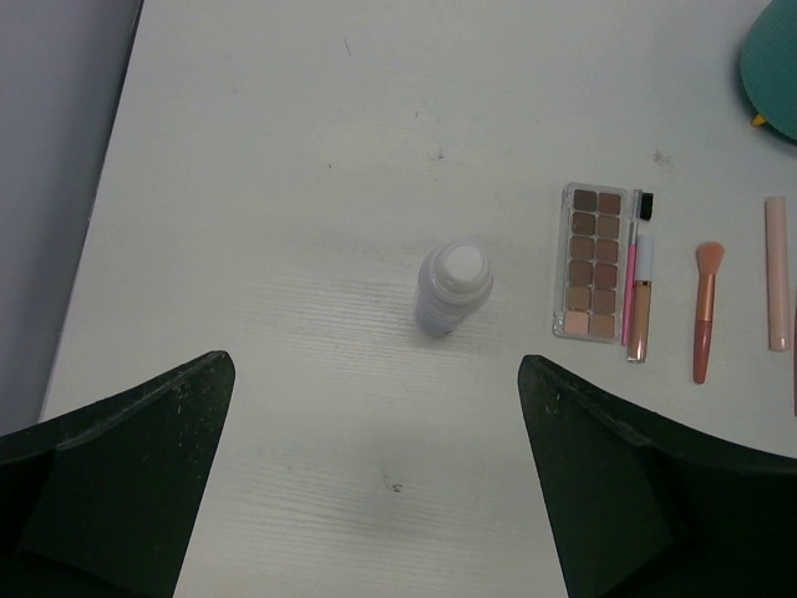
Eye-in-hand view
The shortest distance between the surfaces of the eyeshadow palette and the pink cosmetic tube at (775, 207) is 11 cm.
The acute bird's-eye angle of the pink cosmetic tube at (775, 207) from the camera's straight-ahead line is 0°.
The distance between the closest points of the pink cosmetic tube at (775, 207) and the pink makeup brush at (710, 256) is 4 cm.
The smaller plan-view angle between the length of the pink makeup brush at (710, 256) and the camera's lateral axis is 81°.
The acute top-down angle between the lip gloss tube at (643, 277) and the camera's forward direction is 4°.
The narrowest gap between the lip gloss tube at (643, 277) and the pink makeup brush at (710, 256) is 4 cm.
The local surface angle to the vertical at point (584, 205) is 88°.
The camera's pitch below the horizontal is 79°.
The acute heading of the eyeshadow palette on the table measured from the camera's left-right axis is 82°.
